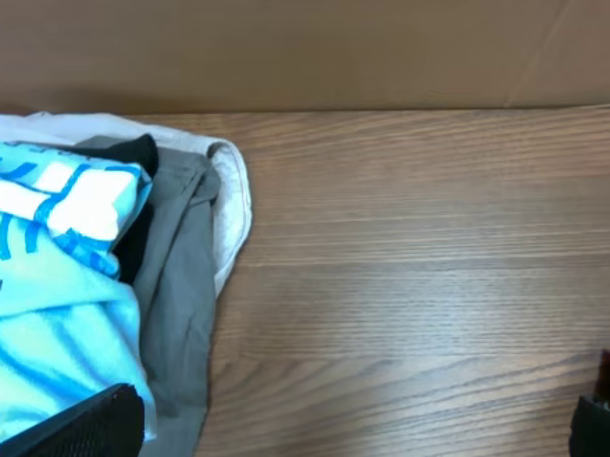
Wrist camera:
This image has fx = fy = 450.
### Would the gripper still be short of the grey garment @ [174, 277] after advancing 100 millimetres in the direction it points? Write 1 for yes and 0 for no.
1

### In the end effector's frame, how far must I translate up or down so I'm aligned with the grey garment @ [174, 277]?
The gripper should go 9.6 centimetres down.

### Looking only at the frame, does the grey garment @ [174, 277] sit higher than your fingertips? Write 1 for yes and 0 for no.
1.

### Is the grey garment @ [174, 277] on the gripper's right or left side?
Left, judging by the image.

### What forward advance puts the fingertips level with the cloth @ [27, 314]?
I'd say 12.9 centimetres.

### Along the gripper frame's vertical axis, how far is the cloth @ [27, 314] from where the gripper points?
It's 6.4 centimetres down.

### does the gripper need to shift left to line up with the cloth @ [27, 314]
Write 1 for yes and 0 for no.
1

